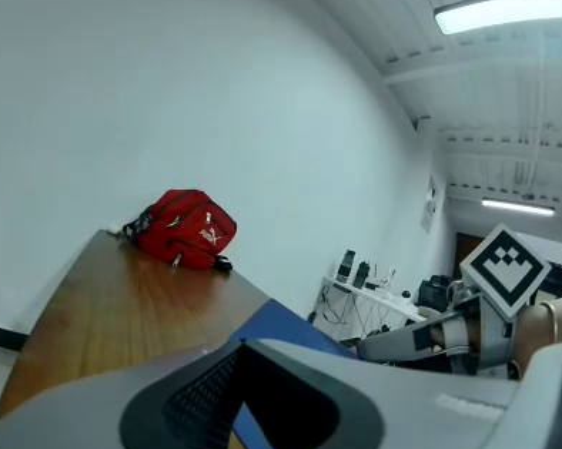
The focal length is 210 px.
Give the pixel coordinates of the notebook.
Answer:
[287,322]

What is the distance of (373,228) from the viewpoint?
1984mm

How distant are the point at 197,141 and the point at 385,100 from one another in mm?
1896

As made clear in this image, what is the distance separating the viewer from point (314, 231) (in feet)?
4.89

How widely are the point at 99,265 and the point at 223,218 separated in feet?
1.66

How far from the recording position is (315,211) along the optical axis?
1469 mm

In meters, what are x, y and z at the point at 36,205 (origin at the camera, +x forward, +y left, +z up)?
(0.515, 0.944, 0.096)

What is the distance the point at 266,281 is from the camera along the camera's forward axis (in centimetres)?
129.8

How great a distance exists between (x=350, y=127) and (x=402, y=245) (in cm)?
146.4

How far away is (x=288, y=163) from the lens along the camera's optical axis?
4.157 feet

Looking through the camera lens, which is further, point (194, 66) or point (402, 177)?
point (402, 177)

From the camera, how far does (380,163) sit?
6.303ft

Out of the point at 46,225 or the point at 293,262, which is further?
the point at 293,262

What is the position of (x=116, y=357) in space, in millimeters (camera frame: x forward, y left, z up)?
(188, 198, -167)

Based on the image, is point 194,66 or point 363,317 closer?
point 194,66

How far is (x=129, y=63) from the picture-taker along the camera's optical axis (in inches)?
25.99

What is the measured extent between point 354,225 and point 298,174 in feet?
2.42

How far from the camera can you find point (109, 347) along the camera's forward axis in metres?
0.20
